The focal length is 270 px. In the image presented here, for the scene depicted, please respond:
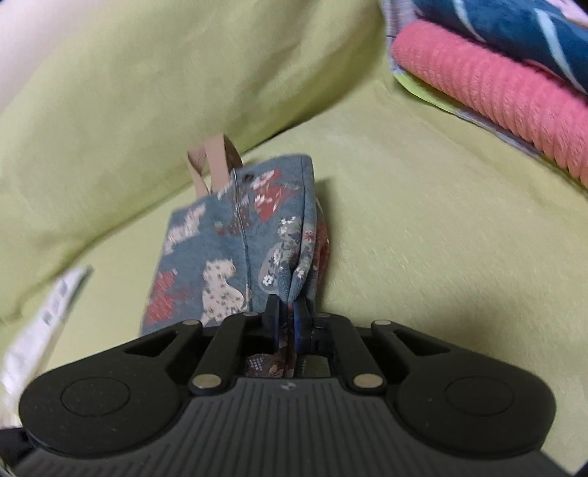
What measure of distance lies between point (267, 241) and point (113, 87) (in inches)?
16.98

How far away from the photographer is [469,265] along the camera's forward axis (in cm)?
16.2

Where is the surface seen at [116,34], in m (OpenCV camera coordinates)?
(-0.305, -0.353, 0.299)

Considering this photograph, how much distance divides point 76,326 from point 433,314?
457 millimetres

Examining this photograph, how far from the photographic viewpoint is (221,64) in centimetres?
36.0

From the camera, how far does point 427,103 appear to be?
14.14 inches

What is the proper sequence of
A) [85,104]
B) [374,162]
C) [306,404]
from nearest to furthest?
[306,404] < [374,162] < [85,104]

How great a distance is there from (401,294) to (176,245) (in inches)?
7.53

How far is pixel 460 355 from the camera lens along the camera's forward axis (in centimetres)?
6.2

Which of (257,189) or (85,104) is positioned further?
(85,104)

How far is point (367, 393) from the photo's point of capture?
0.055m

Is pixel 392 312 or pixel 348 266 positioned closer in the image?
pixel 392 312

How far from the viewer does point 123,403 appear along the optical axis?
0.140 feet

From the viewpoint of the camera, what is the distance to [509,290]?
0.135 metres

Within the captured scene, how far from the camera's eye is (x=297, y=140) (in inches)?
16.27

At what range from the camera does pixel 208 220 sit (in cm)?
23.3

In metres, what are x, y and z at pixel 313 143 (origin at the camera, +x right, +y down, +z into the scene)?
(0.028, -0.136, 0.381)

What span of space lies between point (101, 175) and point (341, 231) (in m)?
0.483

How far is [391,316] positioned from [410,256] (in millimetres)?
50

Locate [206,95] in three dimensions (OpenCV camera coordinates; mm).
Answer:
(-140, -230, 386)

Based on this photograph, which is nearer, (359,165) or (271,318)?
(271,318)

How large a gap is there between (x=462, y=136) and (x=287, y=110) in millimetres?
282

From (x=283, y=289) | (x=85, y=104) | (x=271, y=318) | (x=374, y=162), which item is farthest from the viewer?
(x=85, y=104)
